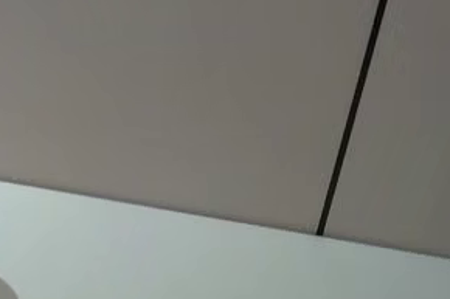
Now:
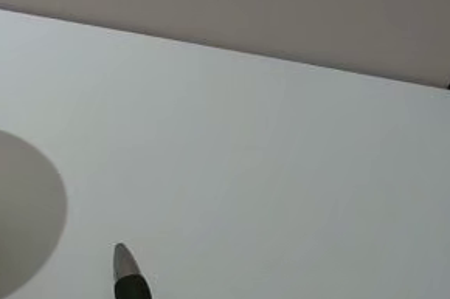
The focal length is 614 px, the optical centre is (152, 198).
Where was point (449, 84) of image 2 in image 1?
[316, 231]
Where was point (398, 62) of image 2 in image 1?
[272, 214]
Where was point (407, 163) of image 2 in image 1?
[269, 288]
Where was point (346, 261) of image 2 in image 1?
out of view
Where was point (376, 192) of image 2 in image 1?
out of view
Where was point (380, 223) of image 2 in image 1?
out of view
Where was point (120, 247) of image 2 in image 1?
out of view
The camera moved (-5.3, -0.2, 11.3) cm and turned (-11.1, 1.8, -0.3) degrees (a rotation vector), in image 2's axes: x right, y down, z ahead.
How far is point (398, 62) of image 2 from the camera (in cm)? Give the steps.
Match in image 1: (272, 214)
Lens distortion: small
Without the rotation = (272, 214) rotated by (11.1, -1.8, 0.3) degrees = (254, 95)
Disparity in x = 254 - 398 = -144 px
Pixels from centre = 254 - 152 = 102 px
Depth = (focal length * move right - pixels from centre * move ahead) / disparity = (614 * (-5.3) - 102 * 11.3) / (-144) = (-3254.2 - 1152.6) / (-144) = -4406.8 / (-144) = 30.6 cm
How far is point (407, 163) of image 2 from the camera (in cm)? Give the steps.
Match in image 1: (269, 288)
Lens distortion: small
Without the rotation = (269, 288) rotated by (11.1, -1.8, 0.3) degrees = (248, 169)
Disparity in x = 248 - 407 = -159 px
Pixels from centre = 248 - 152 = 96 px
Depth = (focal length * move right - pixels from centre * move ahead) / disparity = (614 * (-5.3) - 96 * 11.3) / (-159) = (-3254.2 - 1084.8) / (-159) = -4339 / (-159) = 27.3 cm
